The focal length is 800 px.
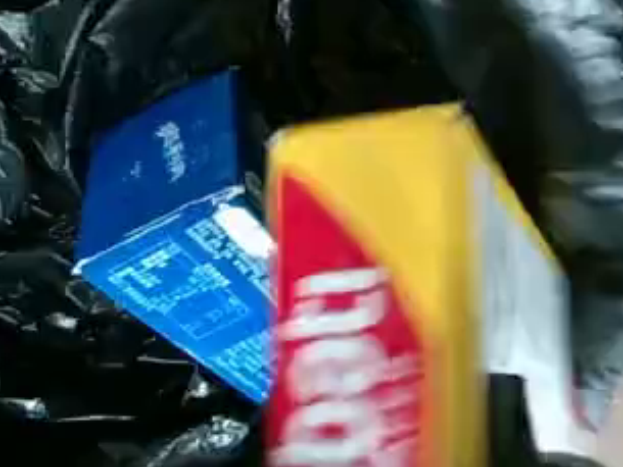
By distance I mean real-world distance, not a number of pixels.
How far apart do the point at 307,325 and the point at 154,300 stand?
0.152 metres

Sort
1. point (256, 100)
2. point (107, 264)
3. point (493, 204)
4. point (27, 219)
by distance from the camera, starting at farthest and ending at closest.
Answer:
point (27, 219) → point (256, 100) → point (107, 264) → point (493, 204)

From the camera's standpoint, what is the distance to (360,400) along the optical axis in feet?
0.364

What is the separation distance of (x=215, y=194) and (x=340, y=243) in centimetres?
12.3

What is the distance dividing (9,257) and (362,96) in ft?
0.456

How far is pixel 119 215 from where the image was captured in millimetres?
245

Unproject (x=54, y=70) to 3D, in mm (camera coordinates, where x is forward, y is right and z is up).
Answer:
(253, -77, 50)

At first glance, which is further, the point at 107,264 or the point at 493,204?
the point at 107,264

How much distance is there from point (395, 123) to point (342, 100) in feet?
0.556

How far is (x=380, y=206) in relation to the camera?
0.111 meters

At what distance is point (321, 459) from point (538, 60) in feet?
0.363

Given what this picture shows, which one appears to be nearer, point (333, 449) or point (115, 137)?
point (333, 449)

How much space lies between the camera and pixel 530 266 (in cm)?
17.2

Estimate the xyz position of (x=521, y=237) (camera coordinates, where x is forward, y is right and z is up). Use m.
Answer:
(0.165, 0.044, -0.001)

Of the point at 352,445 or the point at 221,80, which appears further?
the point at 221,80

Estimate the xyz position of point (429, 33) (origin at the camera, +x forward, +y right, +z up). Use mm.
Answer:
(185, 28, 48)

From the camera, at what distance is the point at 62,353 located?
348 mm

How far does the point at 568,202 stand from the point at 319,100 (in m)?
0.109

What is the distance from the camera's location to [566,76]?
0.595 feet

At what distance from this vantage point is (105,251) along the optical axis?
9.44 inches

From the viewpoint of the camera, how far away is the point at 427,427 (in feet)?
0.357

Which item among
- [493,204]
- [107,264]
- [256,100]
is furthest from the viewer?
[256,100]

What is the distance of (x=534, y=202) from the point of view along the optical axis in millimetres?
199
